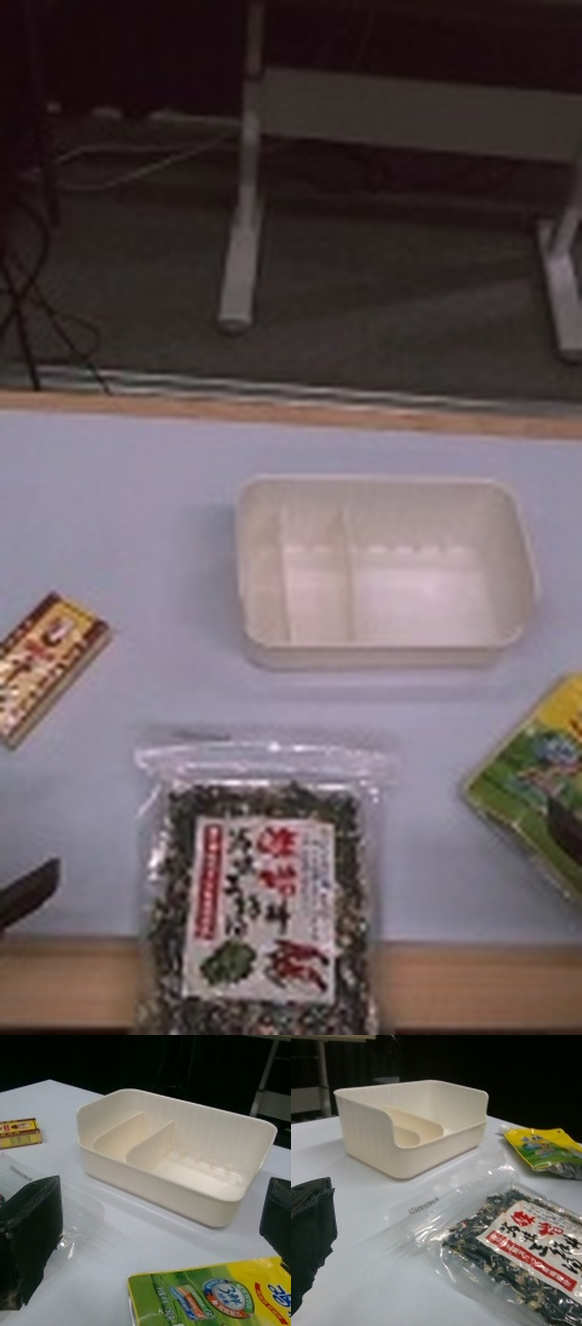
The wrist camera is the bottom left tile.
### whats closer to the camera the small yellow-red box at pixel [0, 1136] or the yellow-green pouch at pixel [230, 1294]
The yellow-green pouch

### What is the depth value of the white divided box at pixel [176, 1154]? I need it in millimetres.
Approximately 422 millimetres

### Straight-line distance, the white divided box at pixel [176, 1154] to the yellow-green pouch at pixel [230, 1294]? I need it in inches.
Approximately 9.7 inches

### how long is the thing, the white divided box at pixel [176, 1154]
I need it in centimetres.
Approximately 25.8 centimetres

